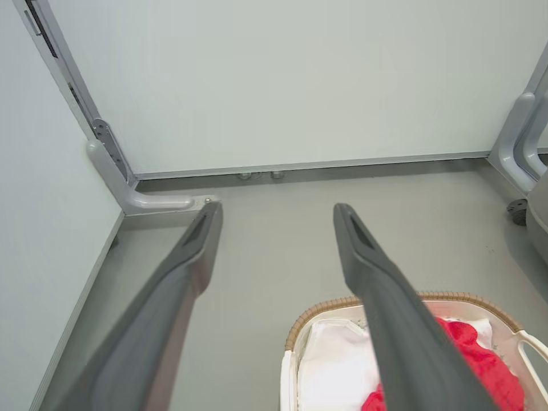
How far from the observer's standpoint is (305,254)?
0.607 metres

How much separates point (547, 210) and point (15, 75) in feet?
2.828

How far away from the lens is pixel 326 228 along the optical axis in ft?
2.145

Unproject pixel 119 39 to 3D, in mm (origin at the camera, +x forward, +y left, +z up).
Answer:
(487, 283, 304)

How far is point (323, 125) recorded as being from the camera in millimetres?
636

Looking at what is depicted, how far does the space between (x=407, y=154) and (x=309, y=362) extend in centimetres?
55.7

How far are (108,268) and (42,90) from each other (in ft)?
1.234

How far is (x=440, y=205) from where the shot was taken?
688 millimetres

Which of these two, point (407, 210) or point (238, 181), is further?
point (238, 181)

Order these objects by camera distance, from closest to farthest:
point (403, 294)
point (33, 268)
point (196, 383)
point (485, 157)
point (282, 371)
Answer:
1. point (403, 294)
2. point (282, 371)
3. point (33, 268)
4. point (196, 383)
5. point (485, 157)

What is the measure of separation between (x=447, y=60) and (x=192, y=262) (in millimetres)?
676

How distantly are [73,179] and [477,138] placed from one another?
0.886 meters

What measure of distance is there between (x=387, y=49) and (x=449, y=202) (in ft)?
1.320

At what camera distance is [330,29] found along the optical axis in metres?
0.498

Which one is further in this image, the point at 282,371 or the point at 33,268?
the point at 33,268

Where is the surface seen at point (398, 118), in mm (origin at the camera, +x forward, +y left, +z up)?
(634, -285, 200)

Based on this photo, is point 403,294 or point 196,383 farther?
point 196,383

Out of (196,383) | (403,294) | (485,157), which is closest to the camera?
(403,294)

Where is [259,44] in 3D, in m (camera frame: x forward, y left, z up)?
(0.509, 0.027, 0.302)

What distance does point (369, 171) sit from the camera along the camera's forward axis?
0.794 meters

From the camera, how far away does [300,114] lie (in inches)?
24.17

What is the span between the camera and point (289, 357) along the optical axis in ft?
1.066

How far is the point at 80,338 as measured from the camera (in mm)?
502
